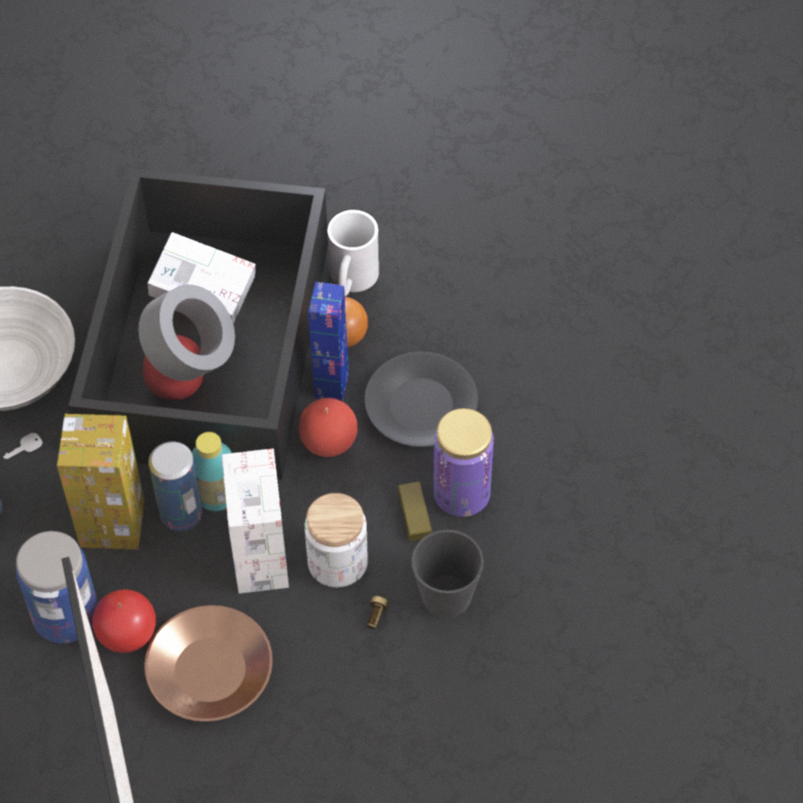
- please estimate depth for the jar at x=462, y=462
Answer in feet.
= 7.9
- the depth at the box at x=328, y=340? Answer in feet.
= 8.2
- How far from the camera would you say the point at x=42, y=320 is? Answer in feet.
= 8.8
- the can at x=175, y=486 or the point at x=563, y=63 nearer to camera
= can at x=175, y=486
